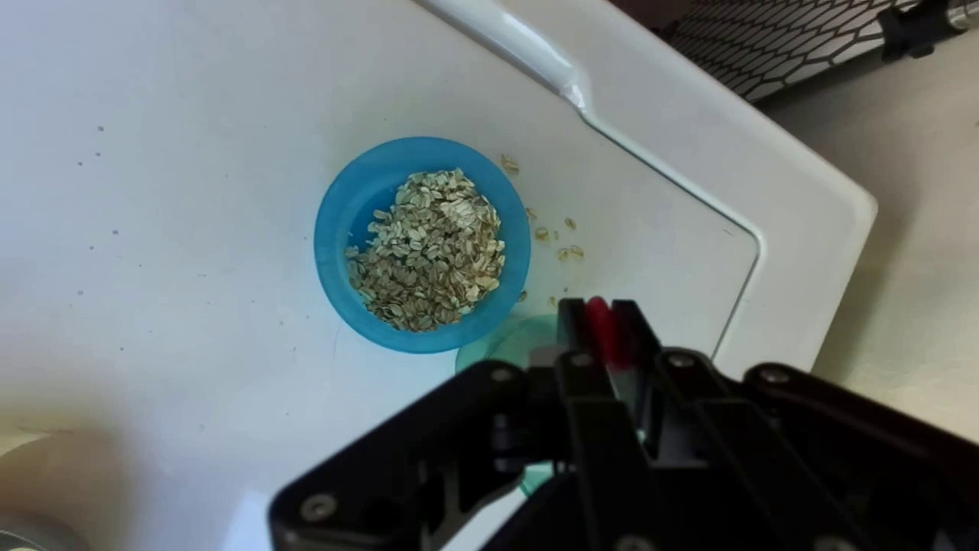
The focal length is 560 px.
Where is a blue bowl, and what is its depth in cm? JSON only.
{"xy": [362, 190], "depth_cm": 33.0}
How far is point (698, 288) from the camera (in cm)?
41.5
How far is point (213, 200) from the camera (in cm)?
32.0
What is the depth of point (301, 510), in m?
0.083
